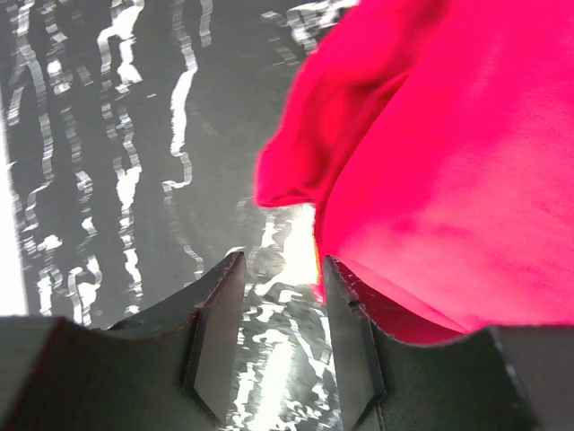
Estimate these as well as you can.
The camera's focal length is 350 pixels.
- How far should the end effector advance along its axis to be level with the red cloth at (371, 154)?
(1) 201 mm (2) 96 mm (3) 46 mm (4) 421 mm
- 3
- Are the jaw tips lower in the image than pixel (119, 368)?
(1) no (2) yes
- 1
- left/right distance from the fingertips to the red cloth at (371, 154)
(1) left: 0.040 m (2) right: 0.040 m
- 2
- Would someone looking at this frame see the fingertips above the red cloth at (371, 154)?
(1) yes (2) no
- 2
